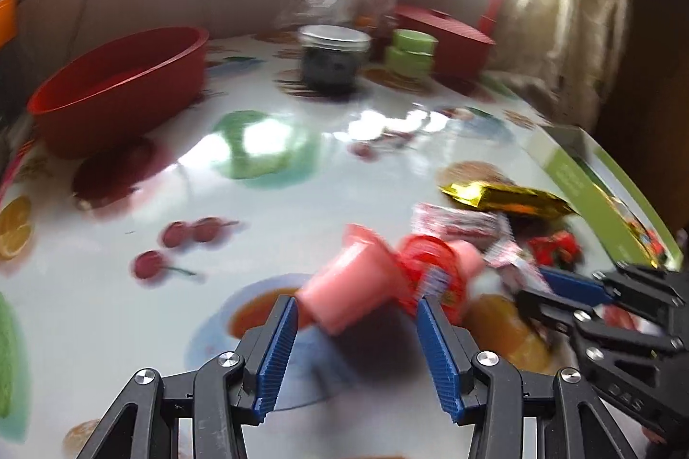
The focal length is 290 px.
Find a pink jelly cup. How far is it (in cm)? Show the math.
Location: (366, 276)
Endpoints: (314, 318), (390, 248)
Apparent span = √((390 - 314)² + (318 - 248)²) = 103 px
Physical span ≈ 4.2 cm
Depth = focal length · physical span / apparent span = 290 · 4.2 / 103 = 11.8 cm
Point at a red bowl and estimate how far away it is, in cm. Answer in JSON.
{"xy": [126, 86], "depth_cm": 15.6}
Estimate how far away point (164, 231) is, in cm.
15.0
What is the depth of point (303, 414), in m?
0.109
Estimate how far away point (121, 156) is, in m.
0.178
